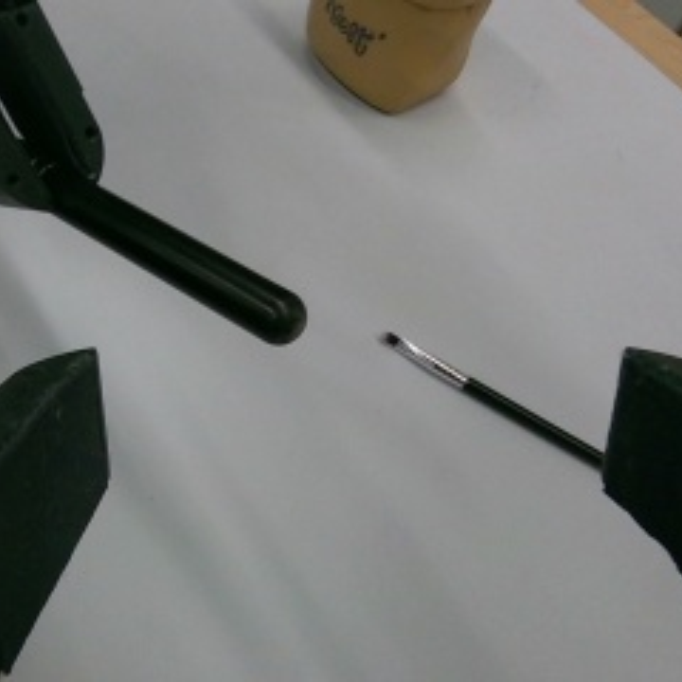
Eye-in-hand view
Operator: From what you can see on screen, is the tan bag-shaped cup up or down from the handle?
Robot: Up.
Operator: Is the handle supposed to come closer to the camera or go farther from the camera to get to the tan bag-shaped cup?
Robot: Farther.
Operator: In the photo, is the handle right or left of the tan bag-shaped cup?
Robot: Left.
Operator: Is the width of the handle larger than 3 cm? (Y/N)
Robot: N.
